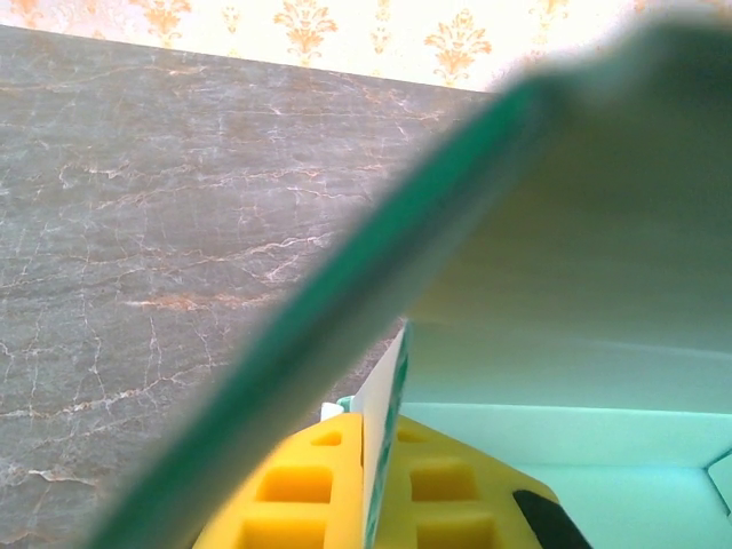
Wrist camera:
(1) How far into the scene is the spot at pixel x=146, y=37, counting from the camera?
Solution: ~44.7 centimetres
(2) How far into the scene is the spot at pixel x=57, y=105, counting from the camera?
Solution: ~34.0 centimetres
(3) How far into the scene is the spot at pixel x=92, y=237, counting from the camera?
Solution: ~24.0 centimetres
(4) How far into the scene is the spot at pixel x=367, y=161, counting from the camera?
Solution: ~31.8 centimetres
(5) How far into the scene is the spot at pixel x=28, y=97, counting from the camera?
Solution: ~34.4 centimetres
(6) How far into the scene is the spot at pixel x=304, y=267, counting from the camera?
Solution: ~23.8 centimetres
